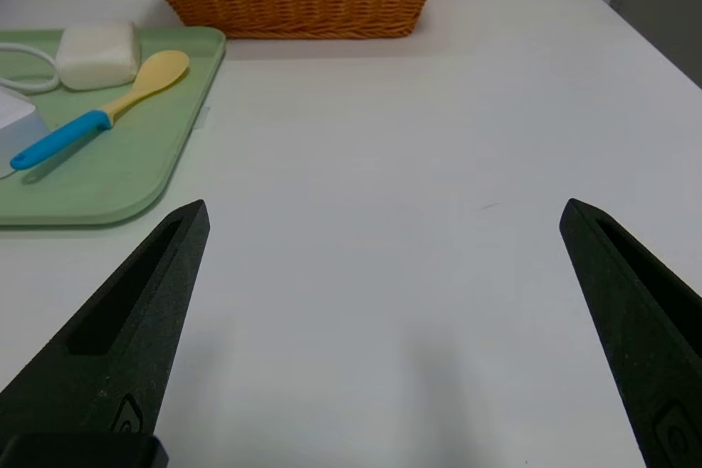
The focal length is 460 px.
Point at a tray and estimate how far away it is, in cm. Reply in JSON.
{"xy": [119, 182], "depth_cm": 29.2}
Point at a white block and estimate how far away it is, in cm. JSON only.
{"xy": [97, 54], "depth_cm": 36.3}
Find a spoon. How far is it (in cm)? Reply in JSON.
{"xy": [97, 113], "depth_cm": 32.4}
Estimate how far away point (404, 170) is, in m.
0.30
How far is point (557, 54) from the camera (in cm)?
41.6
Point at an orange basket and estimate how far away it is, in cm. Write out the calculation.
Position in the image: (294, 3)
Opposite edges: (171, 7), (423, 7)
Apparent span = 423 − 171 = 252 px
Real span ≈ 23.1 cm
Depth = focal length × real span ÷ apparent span = 460 × 23.1 ÷ 252 = 42.2 cm
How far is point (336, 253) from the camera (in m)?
0.25
